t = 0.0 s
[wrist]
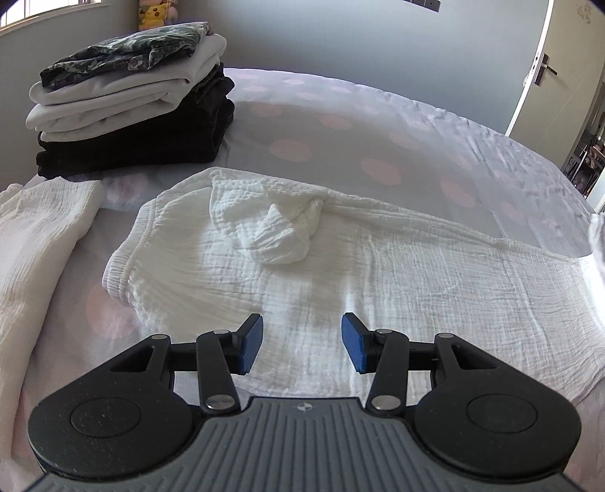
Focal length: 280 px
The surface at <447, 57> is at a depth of 1.27 m.
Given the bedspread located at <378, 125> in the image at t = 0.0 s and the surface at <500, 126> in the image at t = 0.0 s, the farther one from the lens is the surface at <500, 126> in the image at t = 0.0 s.
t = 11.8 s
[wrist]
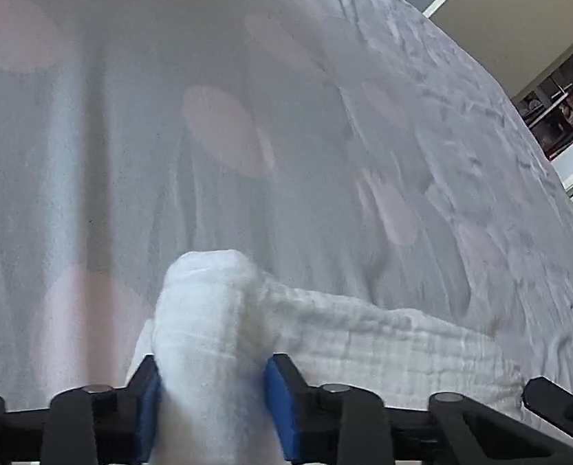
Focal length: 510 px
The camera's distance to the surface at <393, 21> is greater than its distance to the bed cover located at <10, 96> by 0.66 m.
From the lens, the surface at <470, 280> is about 0.43 m away.
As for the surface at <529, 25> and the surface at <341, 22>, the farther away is the surface at <529, 25>.
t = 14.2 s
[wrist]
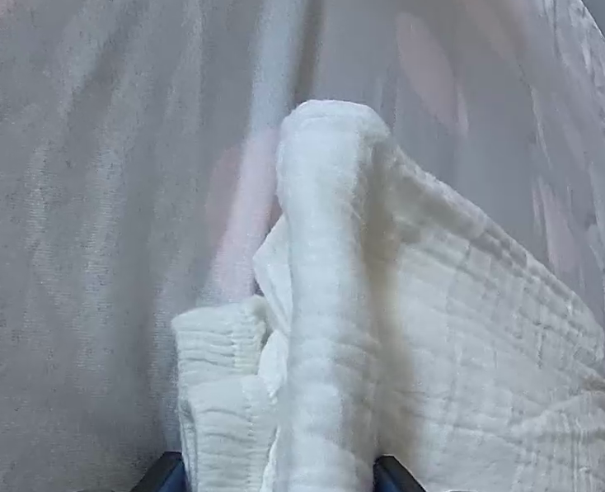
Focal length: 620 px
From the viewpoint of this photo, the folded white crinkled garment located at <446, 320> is 0.18 m away.
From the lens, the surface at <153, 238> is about 0.15 m away.
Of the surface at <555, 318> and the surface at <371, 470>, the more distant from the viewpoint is the surface at <555, 318>.
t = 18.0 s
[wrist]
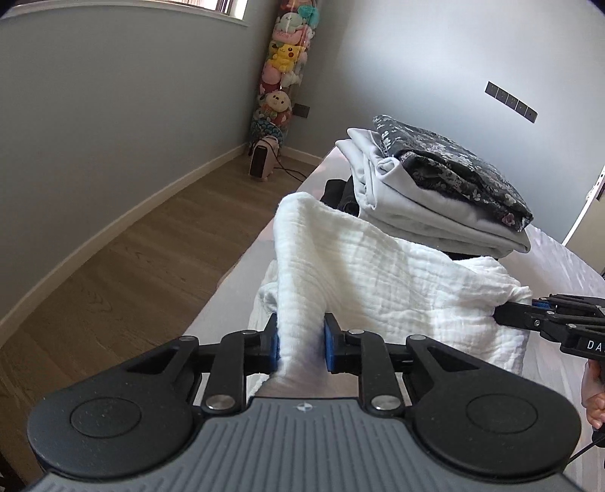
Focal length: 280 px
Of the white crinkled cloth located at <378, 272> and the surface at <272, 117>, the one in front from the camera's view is the white crinkled cloth located at <378, 272>.
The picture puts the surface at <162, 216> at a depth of 1.14 m.
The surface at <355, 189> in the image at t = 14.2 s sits 0.16 m from the camera.
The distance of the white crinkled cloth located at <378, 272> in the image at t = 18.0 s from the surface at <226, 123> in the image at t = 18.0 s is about 1.57 m.
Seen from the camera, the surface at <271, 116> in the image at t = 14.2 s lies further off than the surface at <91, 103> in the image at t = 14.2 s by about 0.05 m.
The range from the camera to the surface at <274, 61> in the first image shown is 1.46 m.
